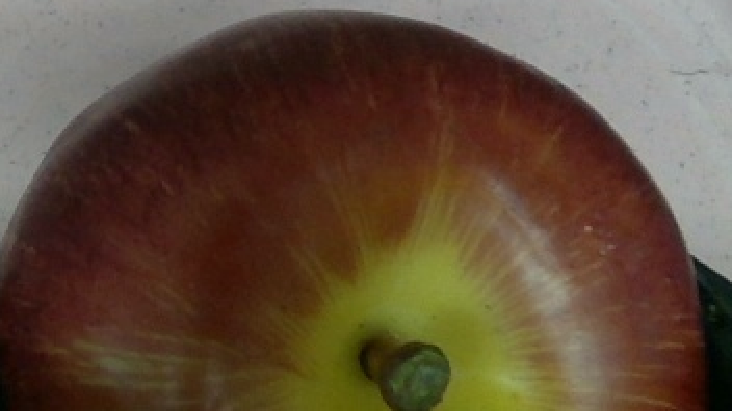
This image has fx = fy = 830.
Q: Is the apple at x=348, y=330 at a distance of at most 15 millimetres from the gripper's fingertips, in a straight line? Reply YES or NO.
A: NO
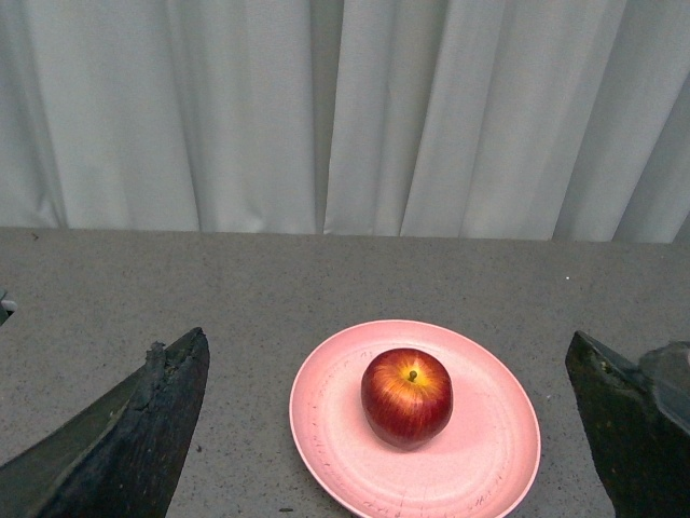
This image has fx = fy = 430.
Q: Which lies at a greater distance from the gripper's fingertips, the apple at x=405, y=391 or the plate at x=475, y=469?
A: the plate
